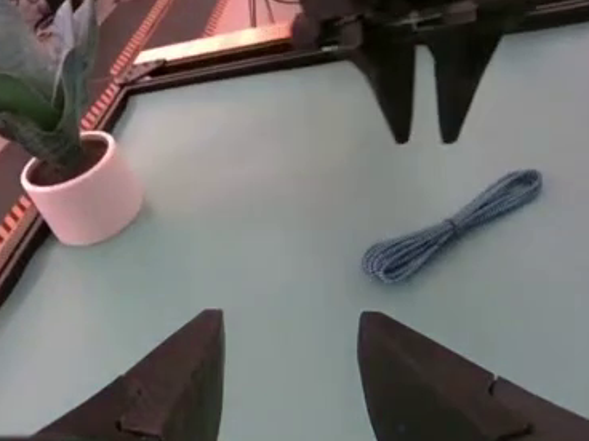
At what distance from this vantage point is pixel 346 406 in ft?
1.069

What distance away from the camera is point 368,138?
1.779ft

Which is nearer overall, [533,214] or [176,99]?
[533,214]

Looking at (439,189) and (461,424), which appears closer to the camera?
(461,424)

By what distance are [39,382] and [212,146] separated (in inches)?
12.61

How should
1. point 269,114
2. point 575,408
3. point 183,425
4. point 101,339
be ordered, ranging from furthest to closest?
1. point 269,114
2. point 101,339
3. point 575,408
4. point 183,425

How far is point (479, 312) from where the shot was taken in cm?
35.7

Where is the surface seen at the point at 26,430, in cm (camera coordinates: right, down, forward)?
(-19.6, 15.4, 35.5)

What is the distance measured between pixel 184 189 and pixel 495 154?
302 millimetres

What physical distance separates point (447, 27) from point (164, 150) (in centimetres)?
39.6

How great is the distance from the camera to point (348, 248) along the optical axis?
42.9 cm

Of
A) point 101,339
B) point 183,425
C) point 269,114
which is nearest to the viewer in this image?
point 183,425

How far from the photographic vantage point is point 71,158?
481mm

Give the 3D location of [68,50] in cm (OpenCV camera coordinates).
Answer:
(-19.6, -14.7, 43.5)

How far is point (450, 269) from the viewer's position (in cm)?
39.1

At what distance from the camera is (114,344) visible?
40.1 cm

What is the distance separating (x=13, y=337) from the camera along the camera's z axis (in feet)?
1.403

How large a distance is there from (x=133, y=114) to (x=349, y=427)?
0.547 m

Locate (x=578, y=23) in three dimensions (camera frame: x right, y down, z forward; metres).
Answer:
(0.322, -0.225, 0.629)

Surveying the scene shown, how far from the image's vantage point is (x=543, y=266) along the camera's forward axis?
375 millimetres

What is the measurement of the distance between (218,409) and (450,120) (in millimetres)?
270

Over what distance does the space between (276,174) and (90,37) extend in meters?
0.214
